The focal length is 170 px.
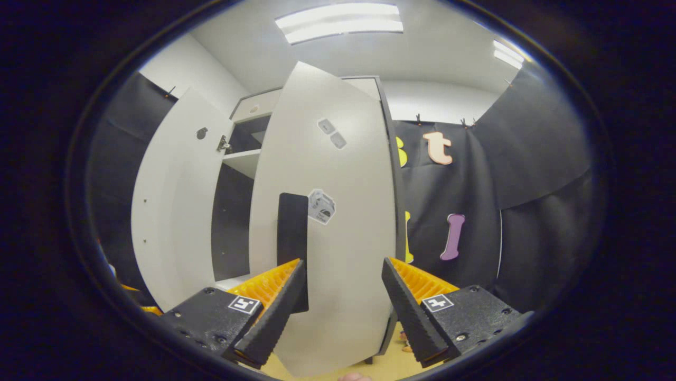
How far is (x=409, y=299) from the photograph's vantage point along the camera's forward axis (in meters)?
0.076

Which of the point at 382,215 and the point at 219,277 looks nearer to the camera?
the point at 382,215

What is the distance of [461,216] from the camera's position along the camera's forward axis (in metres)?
0.730

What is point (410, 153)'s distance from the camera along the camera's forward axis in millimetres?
899

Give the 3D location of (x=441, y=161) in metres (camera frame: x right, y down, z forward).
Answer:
(0.587, -0.212, 0.816)

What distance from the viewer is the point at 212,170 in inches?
14.65

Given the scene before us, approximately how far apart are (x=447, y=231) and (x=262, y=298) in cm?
92.0

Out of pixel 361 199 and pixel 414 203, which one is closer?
pixel 361 199

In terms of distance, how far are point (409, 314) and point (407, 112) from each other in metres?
1.263

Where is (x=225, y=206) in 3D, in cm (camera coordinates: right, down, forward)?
(-35.3, 4.3, 44.6)

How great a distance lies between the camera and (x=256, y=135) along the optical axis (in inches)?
21.61

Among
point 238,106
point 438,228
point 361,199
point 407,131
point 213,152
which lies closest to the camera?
point 361,199

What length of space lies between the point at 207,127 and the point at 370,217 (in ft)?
1.576

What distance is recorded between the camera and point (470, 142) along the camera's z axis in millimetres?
776

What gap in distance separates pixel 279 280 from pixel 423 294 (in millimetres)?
102

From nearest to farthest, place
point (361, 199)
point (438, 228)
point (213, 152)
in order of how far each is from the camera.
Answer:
point (361, 199), point (213, 152), point (438, 228)

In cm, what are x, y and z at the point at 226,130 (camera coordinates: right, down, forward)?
(-34.5, -22.2, 40.2)

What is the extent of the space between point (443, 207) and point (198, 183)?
3.351ft

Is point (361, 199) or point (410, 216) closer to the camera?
point (361, 199)

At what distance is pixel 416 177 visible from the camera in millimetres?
845

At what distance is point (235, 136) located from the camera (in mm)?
452

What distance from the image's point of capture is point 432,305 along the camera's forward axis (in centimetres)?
6.0
